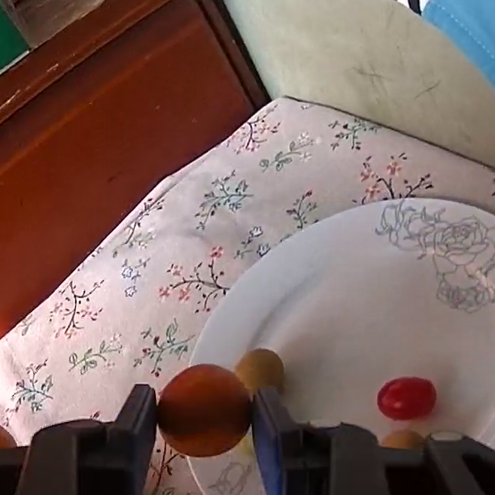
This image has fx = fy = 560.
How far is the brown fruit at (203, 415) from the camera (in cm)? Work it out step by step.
Physical span: about 2.5 cm
Endpoints: (203, 364), (203, 457)
Apparent span = 457 - 364 = 93 px
Distance from the camera = focal length * physical span / apparent span = 560 * 2.5 / 93 = 15.1 cm
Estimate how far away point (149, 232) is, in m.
0.43
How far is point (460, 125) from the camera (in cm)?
30.0
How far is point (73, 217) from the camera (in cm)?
44.7
